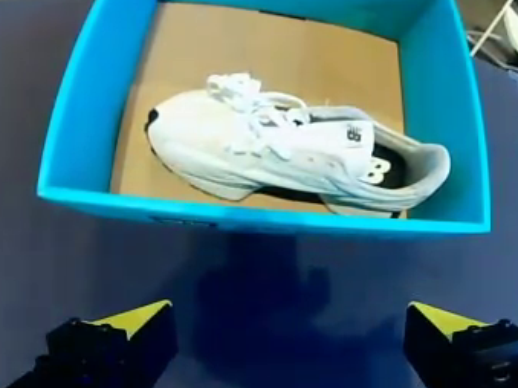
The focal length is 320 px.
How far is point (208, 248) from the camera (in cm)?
33.1
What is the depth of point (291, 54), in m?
0.389
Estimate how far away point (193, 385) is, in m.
0.297
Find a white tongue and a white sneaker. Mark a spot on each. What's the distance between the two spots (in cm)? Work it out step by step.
White tongue: at (350, 139), depth ≈ 25.8 cm
White sneaker: at (234, 139), depth ≈ 27.1 cm
Offset across the image ≈ 9.7 cm
Depth offset = 27.1 - 25.8 = 1.3 cm
Total distance = √(offset across the image² + depth offset²) = √(9.7² + 1.3²) = 9.8 cm
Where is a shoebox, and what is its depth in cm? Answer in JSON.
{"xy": [333, 25], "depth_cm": 41.1}
